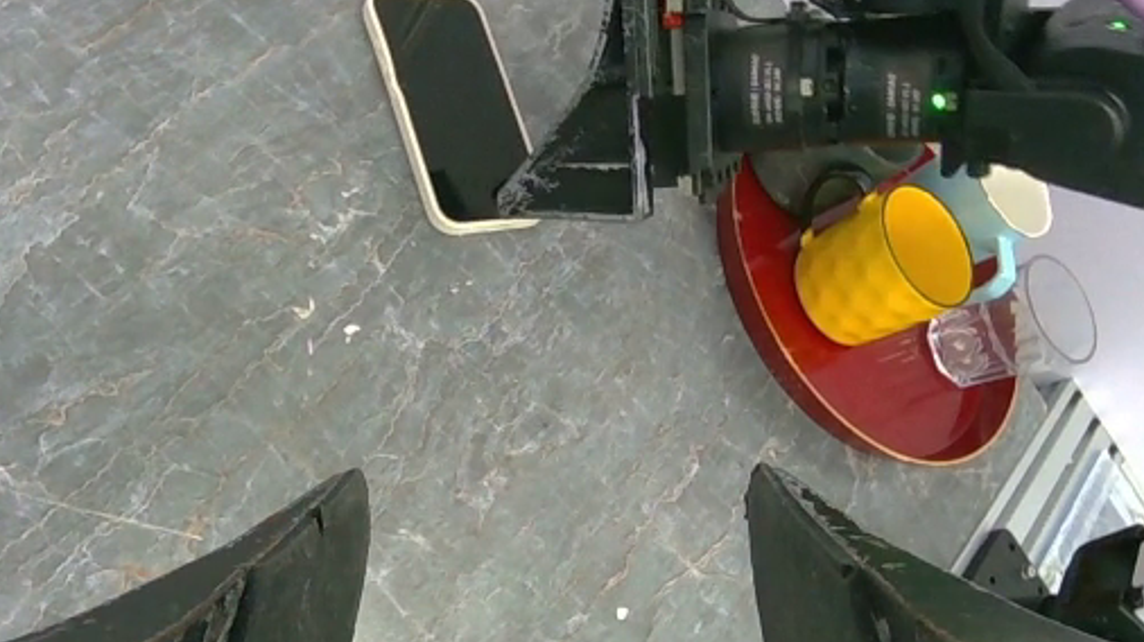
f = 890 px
1. Width across the yellow cup, please. Measure in cm. Tell me briefly.
The yellow cup: about 11.4 centimetres.
2. Camera-to-phone range in cm? Answer in a sentence.
The phone sits about 50.7 centimetres away.
3. The phone near [451, 109] and the pale mug near [1014, 197]: distance in cm? Tell me briefly.
About 37.9 centimetres apart.
4. What's the camera depth reading for the yellow cup in cm? Answer in a sentence.
I'd estimate 55.2 centimetres.
